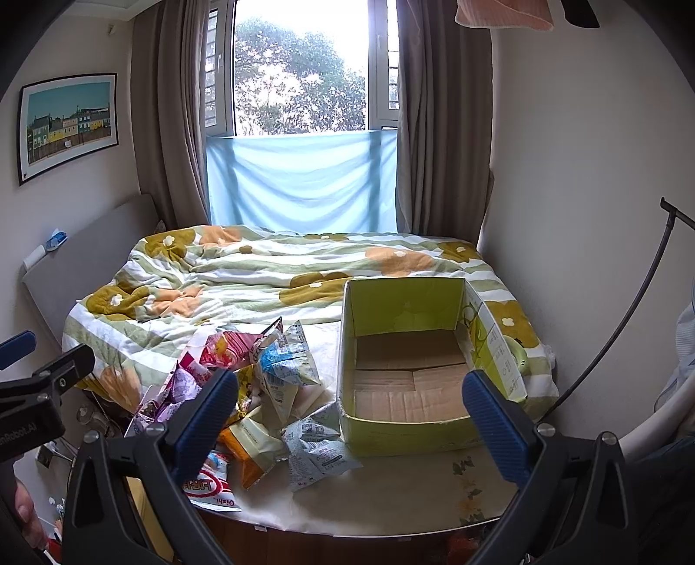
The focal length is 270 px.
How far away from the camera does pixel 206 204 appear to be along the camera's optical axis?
1.37 metres

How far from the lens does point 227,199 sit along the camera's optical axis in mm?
1475

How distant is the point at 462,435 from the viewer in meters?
0.28

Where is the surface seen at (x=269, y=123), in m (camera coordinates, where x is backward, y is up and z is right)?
(-1.260, 0.999, -0.449)

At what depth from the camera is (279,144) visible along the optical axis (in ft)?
4.32

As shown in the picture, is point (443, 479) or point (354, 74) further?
point (354, 74)

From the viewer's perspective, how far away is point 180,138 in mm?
1039

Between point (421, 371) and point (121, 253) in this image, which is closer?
point (421, 371)

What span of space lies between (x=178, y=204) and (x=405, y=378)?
5.049 feet

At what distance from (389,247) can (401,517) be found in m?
1.10

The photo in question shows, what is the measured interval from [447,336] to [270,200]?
136.3 centimetres

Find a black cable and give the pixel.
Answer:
(629, 312)

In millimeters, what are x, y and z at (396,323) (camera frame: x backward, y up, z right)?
(-520, -53, 96)

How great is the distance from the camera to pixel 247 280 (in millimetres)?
1011

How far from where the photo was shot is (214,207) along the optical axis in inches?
59.10

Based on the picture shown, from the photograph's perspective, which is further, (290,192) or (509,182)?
(290,192)

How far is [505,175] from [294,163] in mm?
1155

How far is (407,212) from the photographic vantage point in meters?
1.40
